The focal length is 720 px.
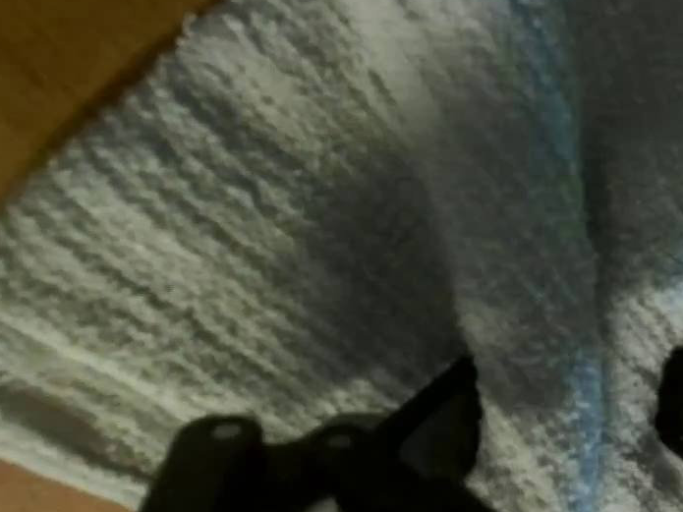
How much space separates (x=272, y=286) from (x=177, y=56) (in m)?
0.045

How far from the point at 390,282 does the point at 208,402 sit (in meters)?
0.043

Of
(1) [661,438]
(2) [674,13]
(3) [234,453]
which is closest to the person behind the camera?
(3) [234,453]

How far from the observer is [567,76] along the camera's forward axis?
13.0cm

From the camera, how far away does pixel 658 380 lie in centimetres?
14.3

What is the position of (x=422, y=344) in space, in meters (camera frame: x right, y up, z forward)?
(0.016, -0.018, 0.144)

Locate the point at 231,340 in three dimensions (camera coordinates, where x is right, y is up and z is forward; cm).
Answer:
(-2.1, -1.6, 14.3)

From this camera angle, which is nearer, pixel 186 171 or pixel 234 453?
pixel 234 453

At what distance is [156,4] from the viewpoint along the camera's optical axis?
5.55 inches

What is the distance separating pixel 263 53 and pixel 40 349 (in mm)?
71

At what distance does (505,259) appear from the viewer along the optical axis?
133 mm

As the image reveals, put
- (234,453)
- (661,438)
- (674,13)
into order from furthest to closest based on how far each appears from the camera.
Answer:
(661,438), (674,13), (234,453)

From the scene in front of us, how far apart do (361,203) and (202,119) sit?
0.032 m

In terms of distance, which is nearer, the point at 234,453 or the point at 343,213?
the point at 234,453

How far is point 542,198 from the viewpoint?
0.130 meters

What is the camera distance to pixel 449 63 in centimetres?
12.8

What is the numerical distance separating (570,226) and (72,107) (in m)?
0.097

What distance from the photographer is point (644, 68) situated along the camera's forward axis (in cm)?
13.1

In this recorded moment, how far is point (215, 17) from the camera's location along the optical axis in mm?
136

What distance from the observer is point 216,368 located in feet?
0.473

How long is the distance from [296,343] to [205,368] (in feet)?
0.059

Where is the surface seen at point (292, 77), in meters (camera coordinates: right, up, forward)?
(-0.009, 0.032, 0.135)
